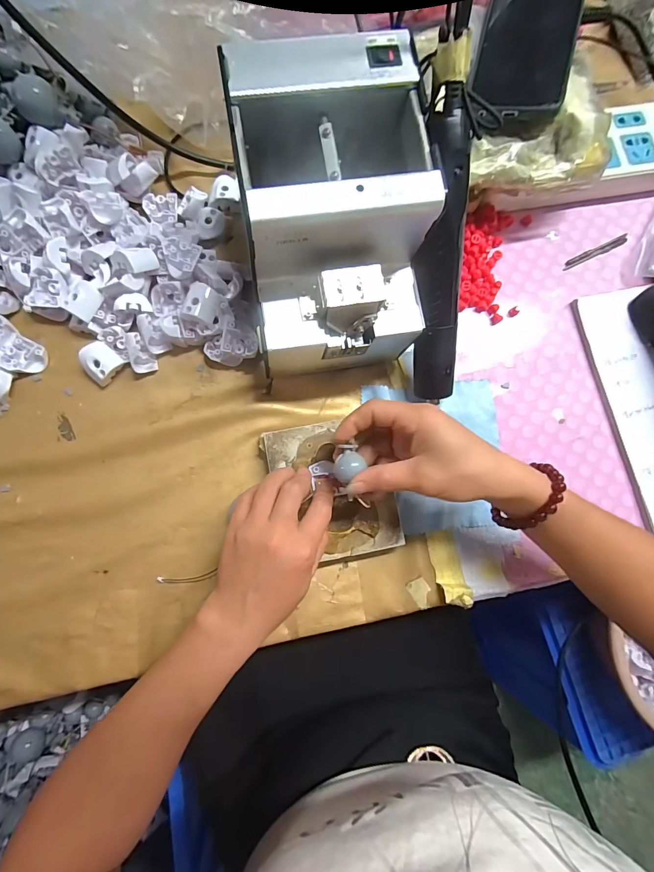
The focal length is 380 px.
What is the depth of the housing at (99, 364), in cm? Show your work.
Edges: (82, 347), (113, 377)
Real span: about 3.9 cm
Apparent span = sqrt((113 - 82)^2 + (377 - 347)^2) = 43 px
Distance from the camera = focal length * real span / apparent span = 380 * 3.9 / 43 = 34.5 cm
